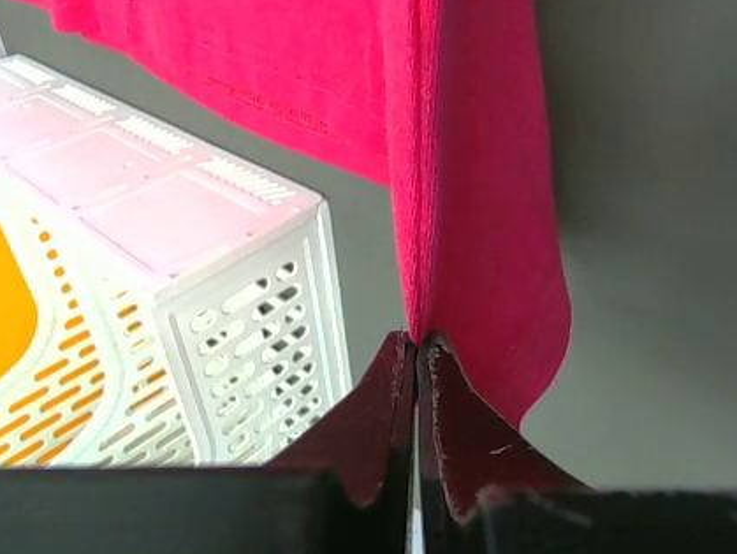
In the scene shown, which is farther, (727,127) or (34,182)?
(34,182)

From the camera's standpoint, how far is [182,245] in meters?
0.281

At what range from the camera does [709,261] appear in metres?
0.180

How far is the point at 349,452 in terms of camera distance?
0.280 ft

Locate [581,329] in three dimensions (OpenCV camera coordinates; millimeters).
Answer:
(72, 18, 228)

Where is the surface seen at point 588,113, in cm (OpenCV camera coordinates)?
(6.1, -4.5, 18.6)

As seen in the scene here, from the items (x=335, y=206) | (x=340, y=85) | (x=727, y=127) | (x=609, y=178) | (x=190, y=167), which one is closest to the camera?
(x=727, y=127)

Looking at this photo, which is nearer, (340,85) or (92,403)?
(340,85)

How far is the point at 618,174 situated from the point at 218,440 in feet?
0.696

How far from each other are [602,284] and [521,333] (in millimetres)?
46

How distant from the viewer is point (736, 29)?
0.483ft

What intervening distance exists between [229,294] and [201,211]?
0.042 m

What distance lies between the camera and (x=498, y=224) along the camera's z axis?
6.58 inches

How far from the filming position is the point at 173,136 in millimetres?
364

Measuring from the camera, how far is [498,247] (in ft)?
0.554

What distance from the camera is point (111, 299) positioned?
1.120 feet

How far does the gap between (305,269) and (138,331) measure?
0.353 ft

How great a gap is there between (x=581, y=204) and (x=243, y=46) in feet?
0.526

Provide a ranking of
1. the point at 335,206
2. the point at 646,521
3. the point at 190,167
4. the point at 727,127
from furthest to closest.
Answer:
the point at 190,167 > the point at 335,206 > the point at 727,127 > the point at 646,521

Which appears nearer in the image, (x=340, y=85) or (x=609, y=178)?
(x=609, y=178)

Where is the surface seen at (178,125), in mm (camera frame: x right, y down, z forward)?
(-101, -81, 372)

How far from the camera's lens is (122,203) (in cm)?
31.3

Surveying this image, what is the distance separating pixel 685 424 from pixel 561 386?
0.047 m
